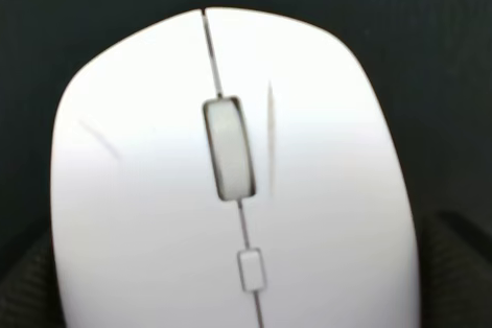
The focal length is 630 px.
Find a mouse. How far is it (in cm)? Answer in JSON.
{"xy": [228, 187], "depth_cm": 9.5}
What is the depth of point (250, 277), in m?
0.093
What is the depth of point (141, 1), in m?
0.104
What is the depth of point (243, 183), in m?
0.095
